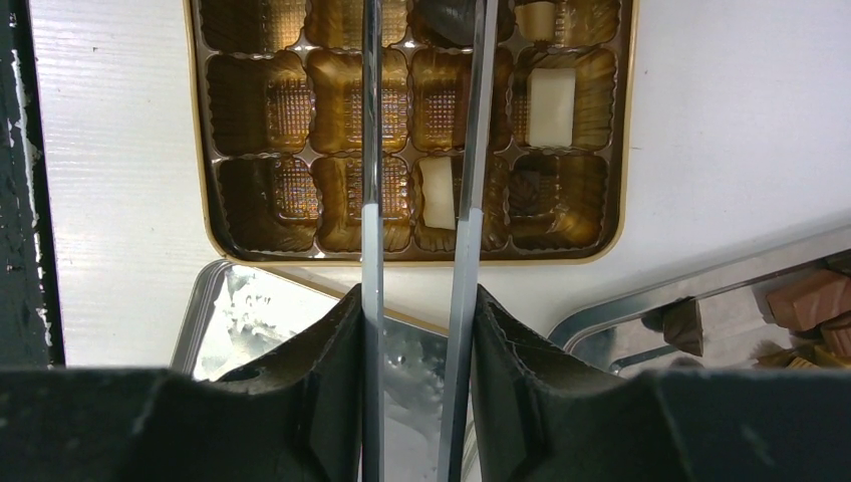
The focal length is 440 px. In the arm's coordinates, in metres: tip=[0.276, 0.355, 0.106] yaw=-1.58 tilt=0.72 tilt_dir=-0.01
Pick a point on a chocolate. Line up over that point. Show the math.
Chocolate: pixel (814, 300)
Spot straight below the gripper: (419, 265)
Gap right in the picture ≈ 0.209 m
Gap up in the picture ≈ -0.026 m
Picture right, in the arm's axes = (cos(yaw), sin(yaw)) = (cos(-1.58), sin(-1.58)) = (-0.009, -1.000)
Picture up, in the arm's axes = (-sin(yaw), cos(yaw)) = (1.000, -0.009)
Move = gap right × picture right + gap up × picture up = 0.209 × (-0.009, -1.000) + (-0.026) × (1.000, -0.009) = (-0.028, -0.209) m
New position = tip + move = (0.276, 0.355) + (-0.028, -0.209) = (0.248, 0.146) m
Distance to move = √((-0.028)² + (-0.209)²) = 0.211 m
Lined up already (within 0.02 m)? 0.211 ≥ 0.02, so no
